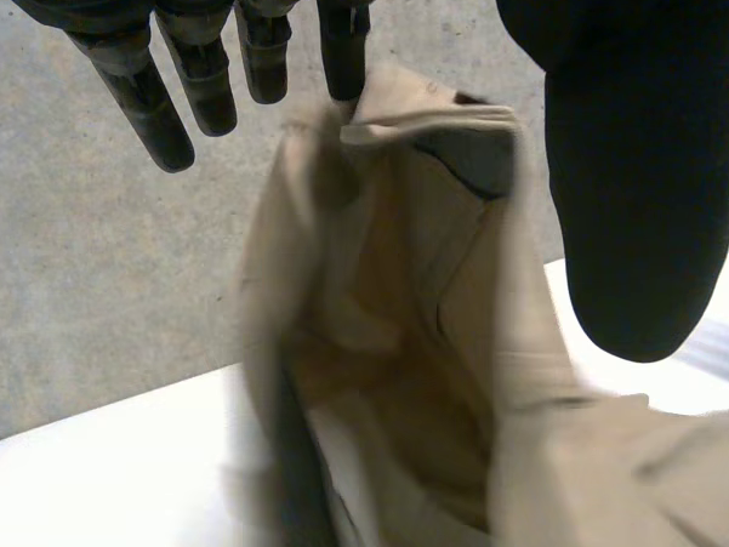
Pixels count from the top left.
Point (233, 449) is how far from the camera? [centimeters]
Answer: Point (233, 449) sits about 48.5 cm away.
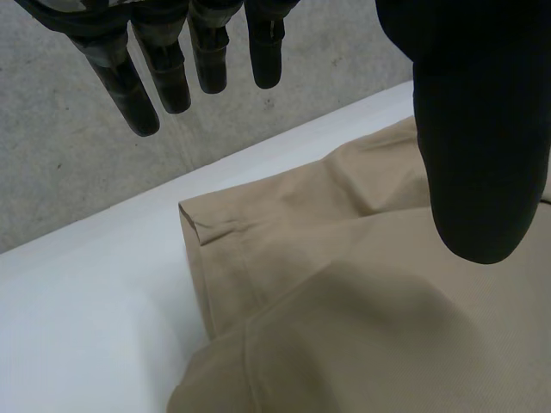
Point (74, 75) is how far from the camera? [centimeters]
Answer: Point (74, 75) sits about 55.8 cm away.
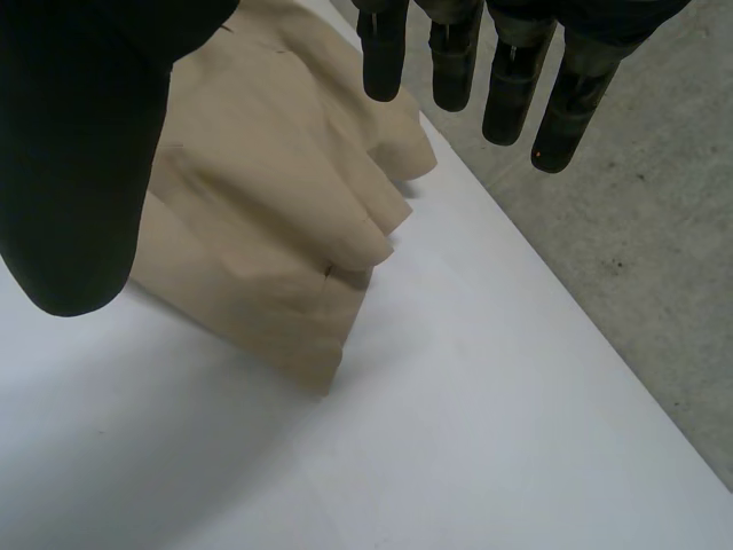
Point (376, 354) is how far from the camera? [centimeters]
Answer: Point (376, 354) sits about 31.6 cm away.
